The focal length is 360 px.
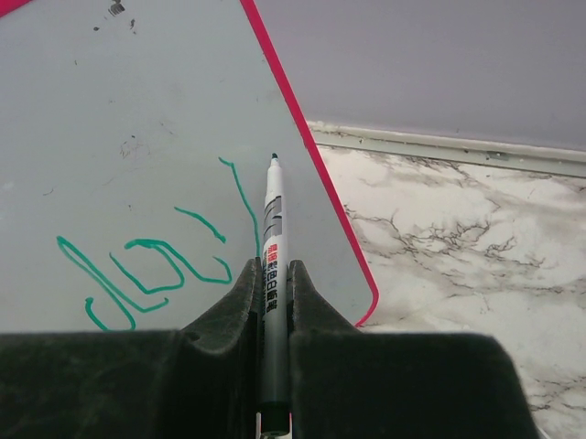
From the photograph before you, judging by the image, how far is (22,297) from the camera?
0.572 ft

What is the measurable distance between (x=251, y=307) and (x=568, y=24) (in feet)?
1.149

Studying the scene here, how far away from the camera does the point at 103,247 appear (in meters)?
0.181

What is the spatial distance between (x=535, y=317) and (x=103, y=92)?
1.191 feet

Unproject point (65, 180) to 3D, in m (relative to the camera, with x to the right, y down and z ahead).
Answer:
(-0.103, -0.019, 0.159)

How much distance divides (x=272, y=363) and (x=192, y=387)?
0.181 ft

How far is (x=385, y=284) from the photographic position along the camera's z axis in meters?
0.351

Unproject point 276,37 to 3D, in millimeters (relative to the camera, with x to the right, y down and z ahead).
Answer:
(-20, -196, 378)

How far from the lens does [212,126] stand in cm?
17.7

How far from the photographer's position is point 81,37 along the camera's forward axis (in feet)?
0.453

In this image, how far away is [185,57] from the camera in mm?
157

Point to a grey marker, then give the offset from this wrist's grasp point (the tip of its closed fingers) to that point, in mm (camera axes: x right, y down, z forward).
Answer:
(273, 229), offset (-4, -17, 3)

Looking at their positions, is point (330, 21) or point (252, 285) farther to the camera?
point (330, 21)

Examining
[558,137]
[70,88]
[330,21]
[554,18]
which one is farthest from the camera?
[558,137]

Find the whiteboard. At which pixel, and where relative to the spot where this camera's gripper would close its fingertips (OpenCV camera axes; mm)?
(137,110), offset (-65, -69, 10)

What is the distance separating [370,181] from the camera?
411 mm

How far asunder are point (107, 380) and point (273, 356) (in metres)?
0.071

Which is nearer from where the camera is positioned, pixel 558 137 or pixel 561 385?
pixel 561 385

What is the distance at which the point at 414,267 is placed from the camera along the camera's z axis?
35.4 centimetres
